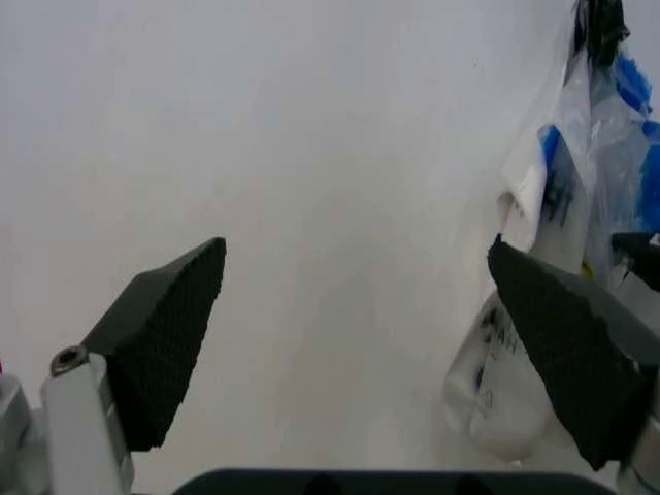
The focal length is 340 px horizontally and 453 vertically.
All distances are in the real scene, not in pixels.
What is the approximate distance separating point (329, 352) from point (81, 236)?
0.363m

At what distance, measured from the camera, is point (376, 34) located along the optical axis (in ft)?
1.351

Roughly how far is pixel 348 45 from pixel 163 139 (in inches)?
10.01

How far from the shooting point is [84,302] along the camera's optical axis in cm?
47.2

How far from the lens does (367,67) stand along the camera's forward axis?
0.418m

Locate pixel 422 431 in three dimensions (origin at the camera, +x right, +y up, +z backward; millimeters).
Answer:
(139, -203, -498)

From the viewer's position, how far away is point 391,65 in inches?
16.44

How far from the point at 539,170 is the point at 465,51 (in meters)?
0.144

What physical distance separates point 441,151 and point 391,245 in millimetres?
113

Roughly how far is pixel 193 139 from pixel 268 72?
11.8 centimetres

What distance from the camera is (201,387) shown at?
0.492 metres

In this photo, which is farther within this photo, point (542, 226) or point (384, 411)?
point (384, 411)

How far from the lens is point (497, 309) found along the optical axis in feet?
1.467

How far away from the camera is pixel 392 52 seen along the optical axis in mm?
415

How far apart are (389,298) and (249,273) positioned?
0.196m

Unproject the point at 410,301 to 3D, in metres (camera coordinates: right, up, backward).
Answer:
(0.114, -0.054, -0.467)

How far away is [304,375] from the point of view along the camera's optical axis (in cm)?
48.7

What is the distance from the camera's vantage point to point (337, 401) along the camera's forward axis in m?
0.493

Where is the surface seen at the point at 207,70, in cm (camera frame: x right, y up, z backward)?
(-15.3, 17.0, -41.9)
